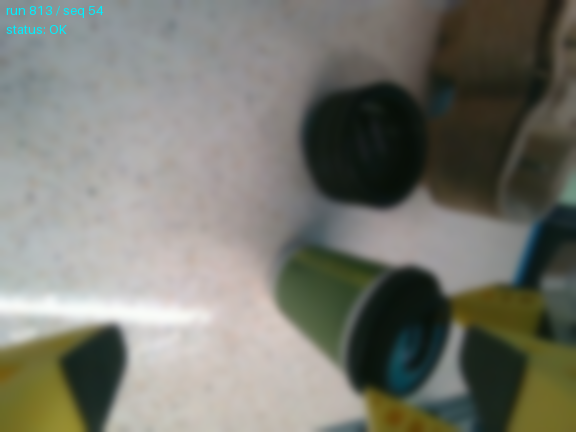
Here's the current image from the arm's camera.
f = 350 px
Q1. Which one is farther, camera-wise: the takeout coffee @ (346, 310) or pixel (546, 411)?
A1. The takeout coffee @ (346, 310).

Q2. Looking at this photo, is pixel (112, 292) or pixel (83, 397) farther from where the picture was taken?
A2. Pixel (112, 292).

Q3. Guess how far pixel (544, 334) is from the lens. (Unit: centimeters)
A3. 20.3 centimeters.

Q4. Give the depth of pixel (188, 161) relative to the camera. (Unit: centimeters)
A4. 22.4 centimeters.

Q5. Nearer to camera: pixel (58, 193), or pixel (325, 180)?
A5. Pixel (58, 193).

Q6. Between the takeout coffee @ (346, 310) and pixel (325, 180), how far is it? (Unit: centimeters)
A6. 9.6 centimeters.

